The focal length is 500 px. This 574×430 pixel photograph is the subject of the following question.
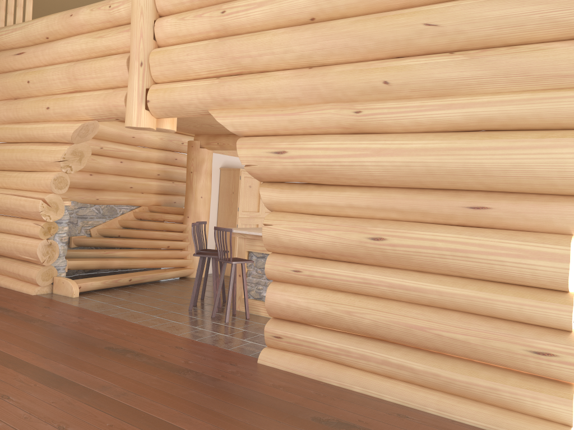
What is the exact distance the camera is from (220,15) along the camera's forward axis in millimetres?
5902

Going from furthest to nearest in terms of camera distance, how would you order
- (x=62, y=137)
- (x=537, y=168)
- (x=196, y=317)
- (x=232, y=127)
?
(x=62, y=137)
(x=196, y=317)
(x=232, y=127)
(x=537, y=168)

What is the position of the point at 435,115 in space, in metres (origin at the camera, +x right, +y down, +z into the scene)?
(1.33, -0.89, 4.43)

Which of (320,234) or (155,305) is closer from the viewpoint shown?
(320,234)

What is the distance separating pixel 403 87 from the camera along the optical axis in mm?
4589

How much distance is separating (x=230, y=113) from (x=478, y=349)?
3.60 meters

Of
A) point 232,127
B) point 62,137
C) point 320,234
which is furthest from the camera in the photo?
point 62,137

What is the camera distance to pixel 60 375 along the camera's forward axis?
4595mm

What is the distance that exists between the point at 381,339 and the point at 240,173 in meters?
6.84

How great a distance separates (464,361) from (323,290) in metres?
1.49

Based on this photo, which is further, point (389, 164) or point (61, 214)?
point (61, 214)

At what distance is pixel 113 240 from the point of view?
390 inches

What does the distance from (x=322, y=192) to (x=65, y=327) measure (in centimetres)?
366

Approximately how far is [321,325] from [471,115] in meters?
2.47

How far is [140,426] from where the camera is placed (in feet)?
12.1

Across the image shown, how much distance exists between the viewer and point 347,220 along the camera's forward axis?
494cm

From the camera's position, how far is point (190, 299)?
756cm

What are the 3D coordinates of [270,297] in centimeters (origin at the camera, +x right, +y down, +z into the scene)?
(-18, 89, 533)

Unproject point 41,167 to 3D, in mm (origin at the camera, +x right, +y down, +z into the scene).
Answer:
(-4002, -771, 8094)

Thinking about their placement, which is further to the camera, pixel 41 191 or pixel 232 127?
pixel 41 191

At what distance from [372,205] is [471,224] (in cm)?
93

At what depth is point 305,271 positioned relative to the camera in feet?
16.8

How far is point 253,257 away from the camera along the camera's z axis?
7.66 m
